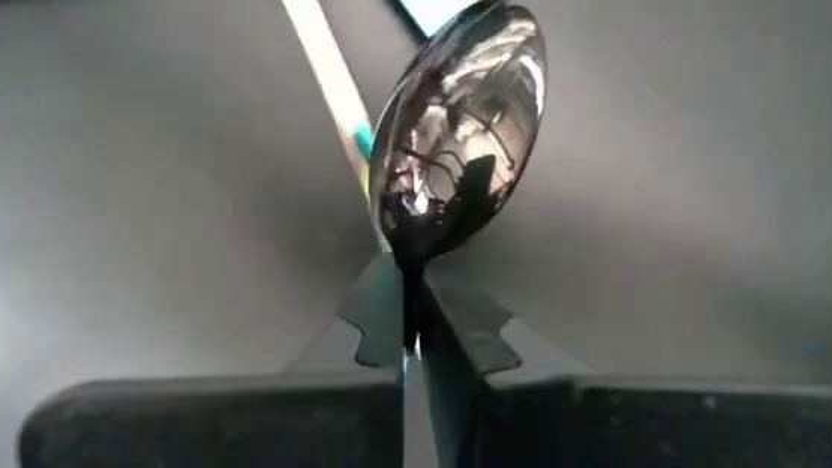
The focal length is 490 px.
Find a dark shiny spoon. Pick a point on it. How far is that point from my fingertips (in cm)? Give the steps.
Where the fingertips would meet: at (416, 278), depth ≈ 10.9 cm
Dark shiny spoon: at (457, 128), depth ≈ 9.3 cm
Forward = object depth − fingertip depth = 9.3 − 10.9 = -1.6 cm
Right of the fingertips ≈ 0.6 cm
Down from the fingertips ≈ -3.1 cm
Total distance = √(forward² + right² + down²) = √((-1.6)² + 0.6² + (-3.1)²) = 3.5 cm
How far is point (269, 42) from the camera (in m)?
0.16
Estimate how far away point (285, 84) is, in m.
0.16
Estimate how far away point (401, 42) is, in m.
0.15
